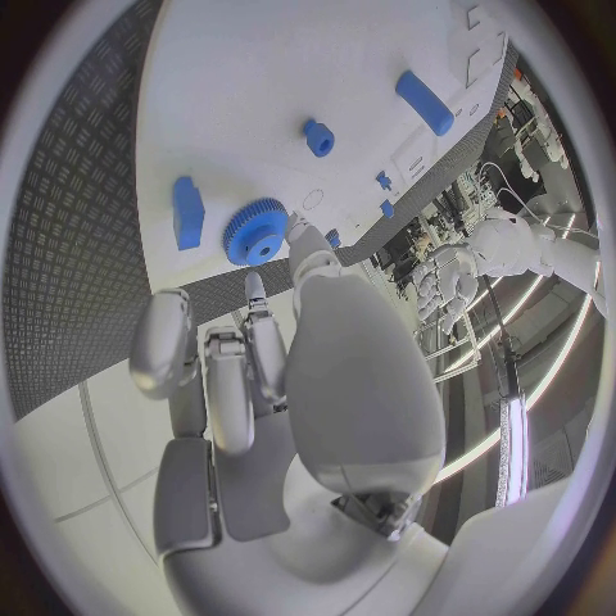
* **camera range to the gear seen at (256, 230) (inches):** 5.2
* **d(the gear seen at (256, 230), the blue block seen at (188, 212)) (inches):** 2.7
* **the blue block seen at (188, 212) observed depth (inches):** 2.6
